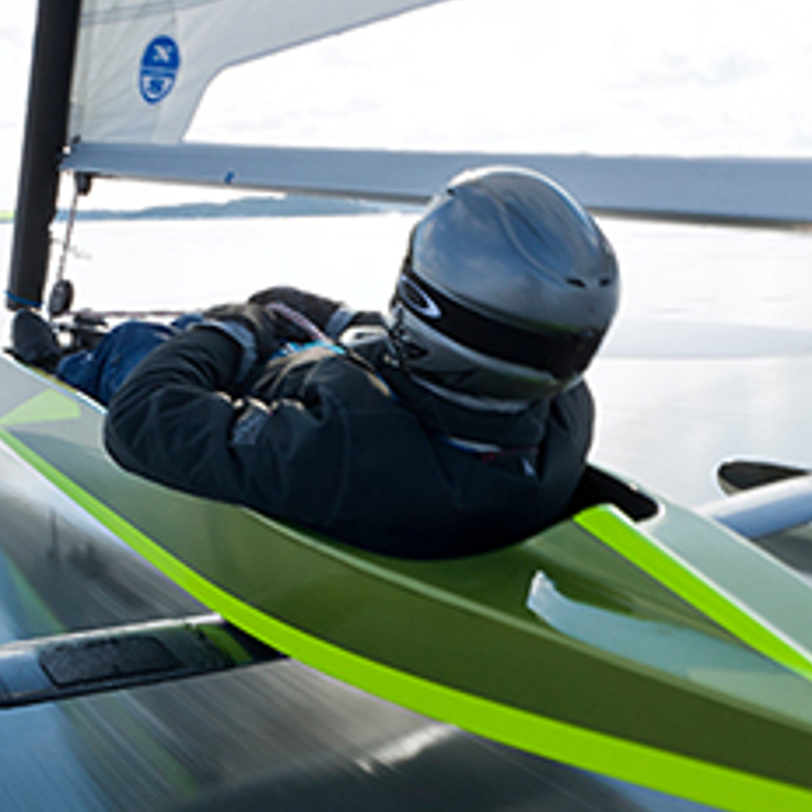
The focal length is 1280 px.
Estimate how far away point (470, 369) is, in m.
1.488
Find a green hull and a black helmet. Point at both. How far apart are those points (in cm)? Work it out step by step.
Green hull: at (575, 649), depth: about 136.6 cm
Black helmet: at (502, 288), depth: about 141.6 cm
Offset across the image: about 40.5 cm
Depth offset = 141.6 - 136.6 = 5.0 cm
Straight-line distance = sqrt(offset across the image^2 + depth offset^2) = sqrt(40.5^2 + 5.0^2) = 40.8 cm
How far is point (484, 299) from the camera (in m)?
1.426
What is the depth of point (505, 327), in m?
1.431
